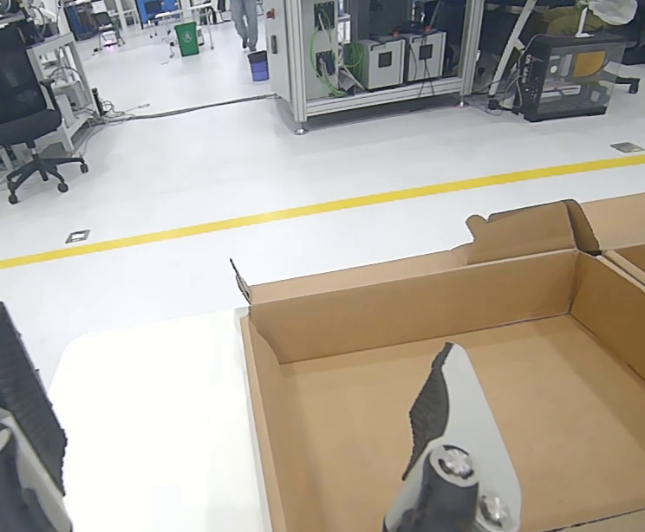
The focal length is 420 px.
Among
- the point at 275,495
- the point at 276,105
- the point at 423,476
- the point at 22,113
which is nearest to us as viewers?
the point at 423,476

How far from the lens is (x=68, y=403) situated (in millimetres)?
364

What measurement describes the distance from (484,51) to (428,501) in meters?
4.045

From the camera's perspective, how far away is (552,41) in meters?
2.950

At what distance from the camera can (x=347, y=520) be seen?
277mm

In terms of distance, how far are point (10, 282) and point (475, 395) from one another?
7.675 ft

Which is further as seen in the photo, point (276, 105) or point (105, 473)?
point (276, 105)

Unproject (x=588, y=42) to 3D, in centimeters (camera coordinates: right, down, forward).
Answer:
(159.8, -134.9, 298.6)

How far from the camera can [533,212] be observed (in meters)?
0.503

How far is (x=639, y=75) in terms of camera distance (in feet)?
12.413

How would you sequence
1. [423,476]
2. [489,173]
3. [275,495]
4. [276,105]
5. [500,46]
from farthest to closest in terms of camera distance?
[276,105]
[500,46]
[489,173]
[275,495]
[423,476]

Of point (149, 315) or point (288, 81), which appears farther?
point (288, 81)

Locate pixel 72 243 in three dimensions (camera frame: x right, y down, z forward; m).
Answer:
(-1.387, -0.153, 2.128)

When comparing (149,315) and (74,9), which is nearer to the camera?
(149,315)

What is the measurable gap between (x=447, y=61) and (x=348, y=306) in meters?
3.637

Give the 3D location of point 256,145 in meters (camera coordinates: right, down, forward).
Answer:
(-0.476, -0.864, 3.089)

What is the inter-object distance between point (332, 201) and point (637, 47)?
10.262ft

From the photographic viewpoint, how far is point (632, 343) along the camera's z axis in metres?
0.389

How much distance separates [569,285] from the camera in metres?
0.445

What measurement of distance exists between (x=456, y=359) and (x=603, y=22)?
13.029 feet

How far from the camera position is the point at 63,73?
355.0 centimetres

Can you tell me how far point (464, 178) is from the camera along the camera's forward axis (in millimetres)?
2448

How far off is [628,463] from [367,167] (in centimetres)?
243.0
